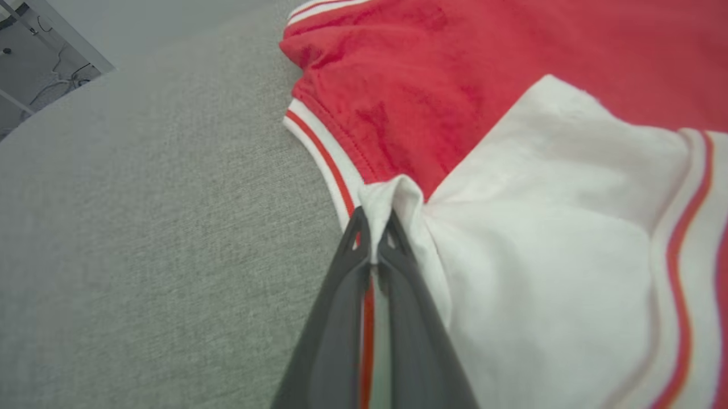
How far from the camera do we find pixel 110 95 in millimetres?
216

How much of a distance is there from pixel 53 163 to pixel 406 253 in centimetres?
25.5

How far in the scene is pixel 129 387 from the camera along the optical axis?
10.1 cm

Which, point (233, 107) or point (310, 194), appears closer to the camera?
point (310, 194)

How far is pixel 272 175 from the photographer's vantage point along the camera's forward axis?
0.13 meters

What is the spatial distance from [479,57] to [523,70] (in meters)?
0.02

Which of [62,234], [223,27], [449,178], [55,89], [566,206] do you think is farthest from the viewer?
[55,89]

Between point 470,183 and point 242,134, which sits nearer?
point 470,183

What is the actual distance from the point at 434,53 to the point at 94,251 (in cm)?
19.7

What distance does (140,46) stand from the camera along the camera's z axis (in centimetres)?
46.6

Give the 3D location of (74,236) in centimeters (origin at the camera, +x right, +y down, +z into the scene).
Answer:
(-15.6, 2.2, 14.3)

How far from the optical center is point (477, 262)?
89 millimetres

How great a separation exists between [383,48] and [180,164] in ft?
0.41

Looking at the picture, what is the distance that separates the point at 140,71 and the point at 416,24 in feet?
0.76

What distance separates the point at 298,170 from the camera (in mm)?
132

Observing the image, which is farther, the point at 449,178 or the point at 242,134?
the point at 242,134

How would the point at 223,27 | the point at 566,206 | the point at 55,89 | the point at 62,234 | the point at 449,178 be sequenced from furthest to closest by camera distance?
the point at 55,89 → the point at 223,27 → the point at 62,234 → the point at 449,178 → the point at 566,206

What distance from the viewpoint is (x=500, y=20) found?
0.14 metres

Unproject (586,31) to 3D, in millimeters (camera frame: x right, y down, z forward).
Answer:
(109, -81, 131)

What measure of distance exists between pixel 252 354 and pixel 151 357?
4.4 cm

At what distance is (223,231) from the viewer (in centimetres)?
12.4

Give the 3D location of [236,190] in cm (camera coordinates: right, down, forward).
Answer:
(-6.1, -0.3, 13.4)

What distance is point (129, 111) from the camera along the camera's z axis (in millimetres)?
192
